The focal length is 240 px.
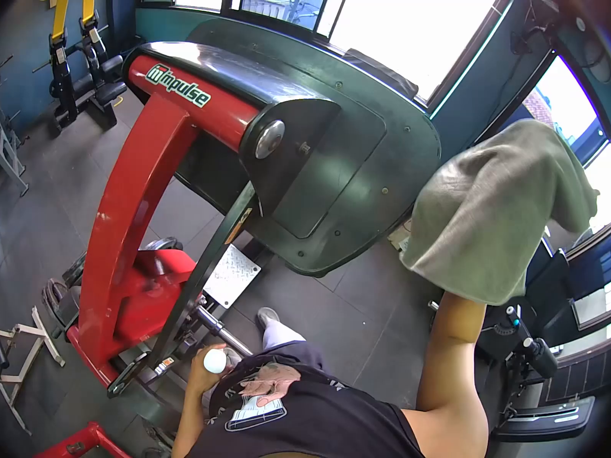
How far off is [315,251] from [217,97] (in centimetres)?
41.7

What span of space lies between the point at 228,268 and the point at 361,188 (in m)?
0.959

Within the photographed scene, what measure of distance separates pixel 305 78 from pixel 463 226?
440 millimetres

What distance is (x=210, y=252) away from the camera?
1.433 ft

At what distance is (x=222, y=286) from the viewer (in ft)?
3.914

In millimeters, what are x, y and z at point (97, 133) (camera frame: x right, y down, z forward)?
(-2132, -999, 1556)

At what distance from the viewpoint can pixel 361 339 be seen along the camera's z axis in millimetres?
1558

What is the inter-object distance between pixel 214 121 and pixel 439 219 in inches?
14.95

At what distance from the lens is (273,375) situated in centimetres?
39.1

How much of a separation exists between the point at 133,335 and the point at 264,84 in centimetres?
78.2

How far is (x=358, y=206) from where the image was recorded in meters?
0.518

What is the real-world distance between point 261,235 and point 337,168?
257 mm

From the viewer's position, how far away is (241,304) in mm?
1405

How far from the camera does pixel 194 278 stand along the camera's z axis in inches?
17.33

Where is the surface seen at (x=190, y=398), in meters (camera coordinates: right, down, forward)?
(-0.240, 0.365, 0.362)

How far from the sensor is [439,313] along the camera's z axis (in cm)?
33.4

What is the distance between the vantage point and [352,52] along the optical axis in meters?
1.147

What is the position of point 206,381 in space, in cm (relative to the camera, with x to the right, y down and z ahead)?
(-21.0, 33.3, 40.0)
